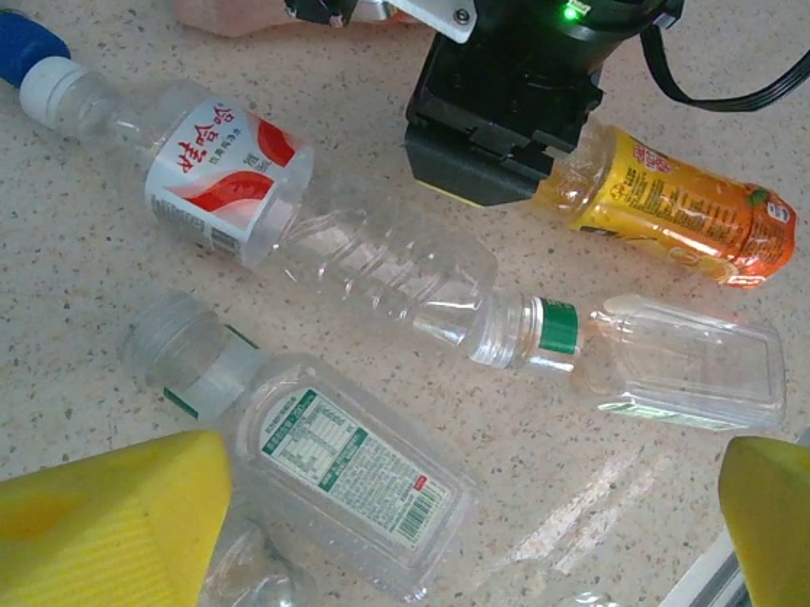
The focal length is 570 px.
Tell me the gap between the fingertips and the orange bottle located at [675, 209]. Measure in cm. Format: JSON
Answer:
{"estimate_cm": 25.3}
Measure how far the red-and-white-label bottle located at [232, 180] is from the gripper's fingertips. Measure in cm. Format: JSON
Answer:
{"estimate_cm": 18.9}
